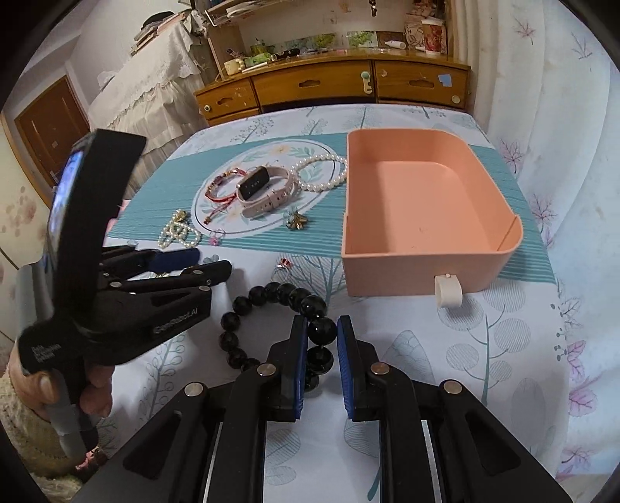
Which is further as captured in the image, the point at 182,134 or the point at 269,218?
the point at 182,134

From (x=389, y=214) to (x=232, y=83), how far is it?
1.192 metres

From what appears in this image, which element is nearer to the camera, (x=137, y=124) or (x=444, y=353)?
(x=444, y=353)

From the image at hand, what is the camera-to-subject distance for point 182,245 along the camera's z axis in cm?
28.5

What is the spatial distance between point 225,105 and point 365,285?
1.314 meters

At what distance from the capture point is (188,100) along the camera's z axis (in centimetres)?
103.3

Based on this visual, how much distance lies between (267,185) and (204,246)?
0.400 ft

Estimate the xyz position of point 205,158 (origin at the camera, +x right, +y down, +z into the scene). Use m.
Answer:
(-0.245, -0.233, 0.433)

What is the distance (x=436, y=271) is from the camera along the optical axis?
179 millimetres

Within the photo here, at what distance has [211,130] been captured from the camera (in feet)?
1.807

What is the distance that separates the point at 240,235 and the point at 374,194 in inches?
6.70

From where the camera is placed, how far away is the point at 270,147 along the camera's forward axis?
384mm

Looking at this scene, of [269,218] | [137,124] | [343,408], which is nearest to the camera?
[343,408]

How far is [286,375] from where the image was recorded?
7.9cm

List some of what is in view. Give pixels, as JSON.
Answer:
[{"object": "black bracelet", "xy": [272, 329]}]

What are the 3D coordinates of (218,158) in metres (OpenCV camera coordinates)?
(-0.203, -0.220, 0.415)

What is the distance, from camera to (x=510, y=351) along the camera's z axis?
160mm

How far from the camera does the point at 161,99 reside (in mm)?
911
